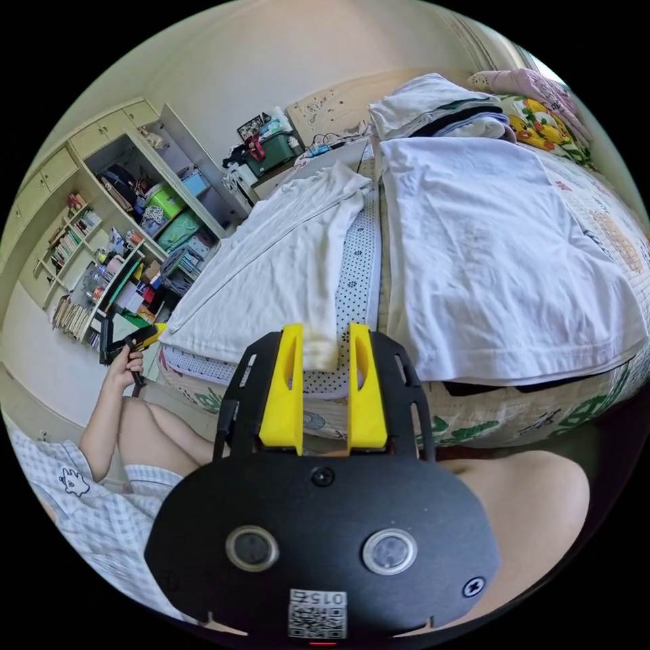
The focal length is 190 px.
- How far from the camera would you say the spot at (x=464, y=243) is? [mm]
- The spot at (x=464, y=243) lies at roughly 180 mm from the camera.
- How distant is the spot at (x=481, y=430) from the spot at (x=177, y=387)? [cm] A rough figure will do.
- Straight-line distance, the spot at (x=177, y=387) to the spot at (x=481, y=430): 77 cm.
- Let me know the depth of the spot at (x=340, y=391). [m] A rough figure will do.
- The estimated depth of the spot at (x=340, y=391) from the camera is 0.24 m.
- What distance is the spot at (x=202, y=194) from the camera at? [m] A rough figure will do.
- The spot at (x=202, y=194) has a depth from the camera of 2.36 m.
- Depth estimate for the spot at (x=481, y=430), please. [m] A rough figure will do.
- In this image, the depth of the spot at (x=481, y=430) is roughly 0.19 m.
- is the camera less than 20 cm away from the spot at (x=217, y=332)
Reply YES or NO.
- NO
